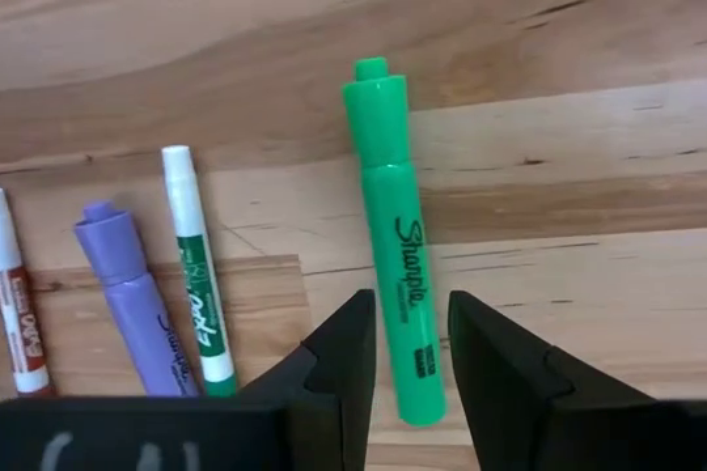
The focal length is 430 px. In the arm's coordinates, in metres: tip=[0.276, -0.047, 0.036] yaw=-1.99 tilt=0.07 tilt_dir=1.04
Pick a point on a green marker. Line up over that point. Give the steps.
Green marker: pixel (397, 249)
Going straight down, the gripper lands at: (418, 279)
Offset right in the image ≈ -0.006 m
Offset up in the image ≈ 0.009 m
Image right, in the arm's axes = (cos(yaw), sin(yaw)) = (cos(-1.99), sin(-1.99)) = (-0.407, -0.913)
Image up, in the arm's axes = (-sin(yaw), cos(yaw)) = (0.913, -0.407)
Move = offset right × image right + offset up × image up = -0.006 × (-0.407, -0.913) + 0.009 × (0.913, -0.407) = (0.011, 0.002) m
New position = tip + move = (0.276, -0.047) + (0.011, 0.002) = (0.287, -0.045) m
Length of the move = √(0.011² + 0.002²) = 0.011 m
Lined up before moving (within 0.02 m)? 0.011 < 0.02, so yes
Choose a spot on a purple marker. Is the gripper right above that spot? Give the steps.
Purple marker: pixel (135, 301)
Going straight down, the gripper lands at: (418, 279)
Offset right in the image ≈ -0.101 m
Offset up in the image ≈ -0.017 m
Image right, in the arm's axes = (cos(yaw), sin(yaw)) = (cos(-1.99), sin(-1.99)) = (-0.407, -0.913)
Image up, in the arm's axes = (-sin(yaw), cos(yaw)) = (0.913, -0.407)
Move = offset right × image right + offset up × image up = -0.101 × (-0.407, -0.913) + (-0.017) × (0.913, -0.407) = (0.026, 0.099) m
New position = tip + move = (0.276, -0.047) + (0.026, 0.099) = (0.302, 0.052) m
Length of the move = √(0.026² + 0.099²) = 0.102 m
Lined up (within 0.02 m)? 0.102 ≥ 0.02, so no
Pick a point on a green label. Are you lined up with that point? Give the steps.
Green label: pixel (195, 280)
Going straight down, the gripper lands at: (418, 279)
Offset right in the image ≈ -0.079 m
Offset up in the image ≈ -0.010 m
Image right, in the arm's axes = (cos(yaw), sin(yaw)) = (cos(-1.99), sin(-1.99)) = (-0.407, -0.913)
Image up, in the arm's axes = (-sin(yaw), cos(yaw)) = (0.913, -0.407)
Move = offset right × image right + offset up × image up = -0.079 × (-0.407, -0.913) + (-0.010) × (0.913, -0.407) = (0.023, 0.076) m
New position = tip + move = (0.276, -0.047) + (0.023, 0.076) = (0.299, 0.029) m
Length of the move = √(0.023² + 0.076²) = 0.079 m
Lined up (within 0.02 m)? 0.079 ≥ 0.02, so no
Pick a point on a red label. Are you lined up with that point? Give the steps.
Red label: pixel (11, 308)
Going straight down, the gripper lands at: (418, 279)
Offset right in the image ≈ -0.164 m
Offset up in the image ≈ -0.028 m
Image right, in the arm's axes = (cos(yaw), sin(yaw)) = (cos(-1.99), sin(-1.99)) = (-0.407, -0.913)
Image up, in the arm's axes = (-sin(yaw), cos(yaw)) = (0.913, -0.407)
Move = offset right × image right + offset up × image up = -0.164 × (-0.407, -0.913) + (-0.028) × (0.913, -0.407) = (0.041, 0.161) m
New position = tip + move = (0.276, -0.047) + (0.041, 0.161) = (0.317, 0.114) m
Length of the move = √(0.041² + 0.161²) = 0.166 m
Lined up (within 0.02 m)? 0.166 ≥ 0.02, so no
